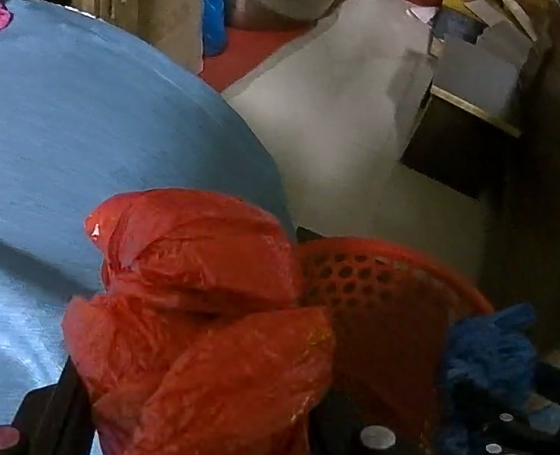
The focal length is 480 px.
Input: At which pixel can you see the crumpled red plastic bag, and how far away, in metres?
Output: column 200, row 362, 0.087 m
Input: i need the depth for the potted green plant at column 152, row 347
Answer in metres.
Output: no potted green plant in this image
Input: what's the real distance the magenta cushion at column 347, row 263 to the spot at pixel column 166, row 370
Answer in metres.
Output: magenta cushion not visible
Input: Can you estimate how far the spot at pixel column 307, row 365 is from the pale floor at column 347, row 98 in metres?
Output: 1.130 m
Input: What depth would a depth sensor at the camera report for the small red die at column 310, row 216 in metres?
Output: no small red die in this image
